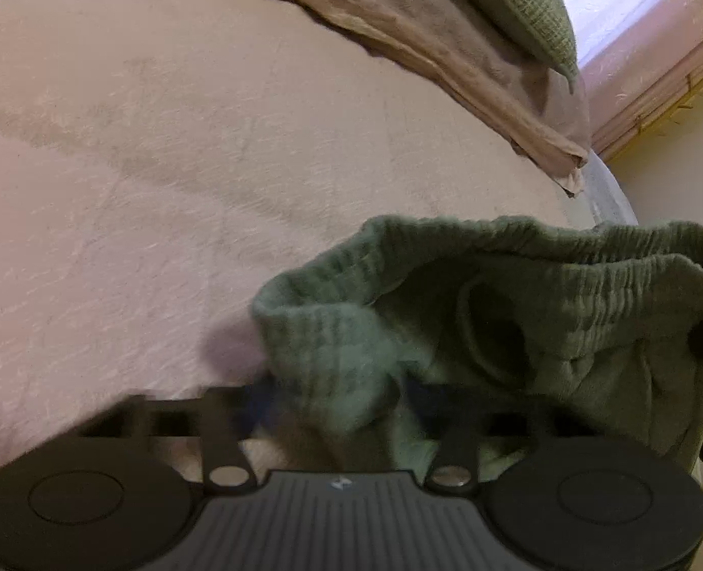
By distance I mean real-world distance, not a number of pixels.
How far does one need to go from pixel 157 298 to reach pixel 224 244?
0.045m

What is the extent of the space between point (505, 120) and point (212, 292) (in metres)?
0.552

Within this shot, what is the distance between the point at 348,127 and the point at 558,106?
443 mm

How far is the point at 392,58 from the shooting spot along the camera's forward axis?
0.447m

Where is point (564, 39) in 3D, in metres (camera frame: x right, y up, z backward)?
(0.324, 0.373, -0.412)

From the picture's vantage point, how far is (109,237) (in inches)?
5.42

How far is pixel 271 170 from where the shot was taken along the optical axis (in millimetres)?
219

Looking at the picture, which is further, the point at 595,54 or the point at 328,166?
the point at 595,54

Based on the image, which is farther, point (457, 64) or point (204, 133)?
point (457, 64)

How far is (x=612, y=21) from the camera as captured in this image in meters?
1.065

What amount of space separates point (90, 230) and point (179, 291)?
50 mm

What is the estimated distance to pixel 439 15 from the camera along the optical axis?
1.318ft

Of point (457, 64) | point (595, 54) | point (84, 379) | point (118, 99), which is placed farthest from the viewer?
point (595, 54)

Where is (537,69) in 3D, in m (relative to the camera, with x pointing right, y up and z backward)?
(0.294, 0.343, -0.472)

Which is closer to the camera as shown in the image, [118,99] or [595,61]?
[118,99]

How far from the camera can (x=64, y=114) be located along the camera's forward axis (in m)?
0.141

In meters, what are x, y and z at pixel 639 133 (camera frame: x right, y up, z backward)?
(1.553, 0.823, -1.459)

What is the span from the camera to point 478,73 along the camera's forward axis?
0.469 metres

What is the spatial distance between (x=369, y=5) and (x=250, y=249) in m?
0.397

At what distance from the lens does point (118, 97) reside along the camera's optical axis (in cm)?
16.7

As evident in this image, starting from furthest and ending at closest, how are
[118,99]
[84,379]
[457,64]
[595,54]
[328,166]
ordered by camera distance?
[595,54], [457,64], [328,166], [118,99], [84,379]

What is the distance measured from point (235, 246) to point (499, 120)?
0.520 meters

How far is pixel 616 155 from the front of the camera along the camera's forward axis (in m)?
1.648
